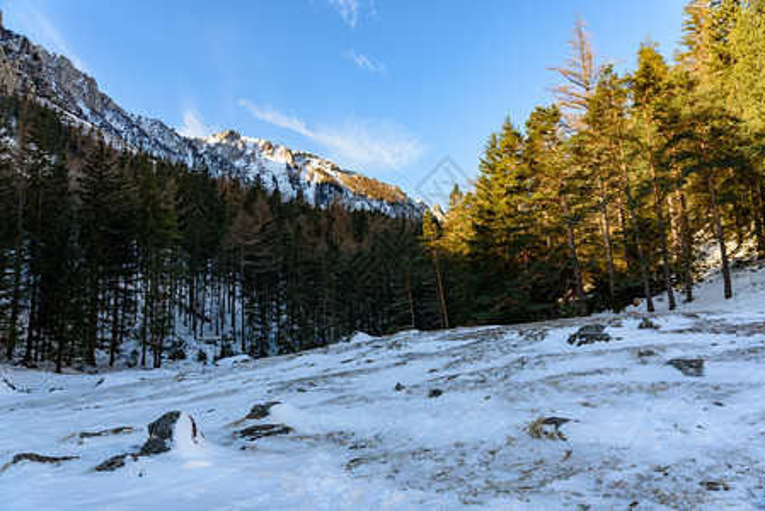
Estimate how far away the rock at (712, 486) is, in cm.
347.7
